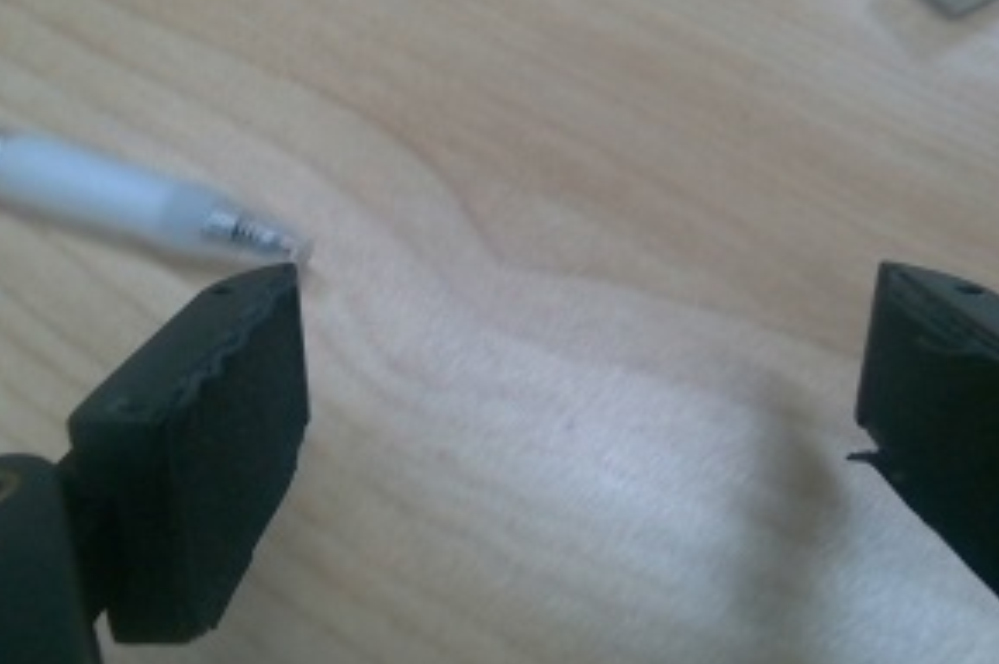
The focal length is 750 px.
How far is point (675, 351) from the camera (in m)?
0.120
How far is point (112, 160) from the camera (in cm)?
12.5
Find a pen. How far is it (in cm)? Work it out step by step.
Location: (36, 171)
Edge pixels: (34, 208), (55, 139)
Size in the image = √((55 - 34)² + (208 - 139)²) = 72 px
True size ≈ 1.2 cm
Distance = focal length × true size / size in the image = 750 × 1.2 / 72 = 12.5 cm
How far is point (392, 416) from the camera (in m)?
0.114
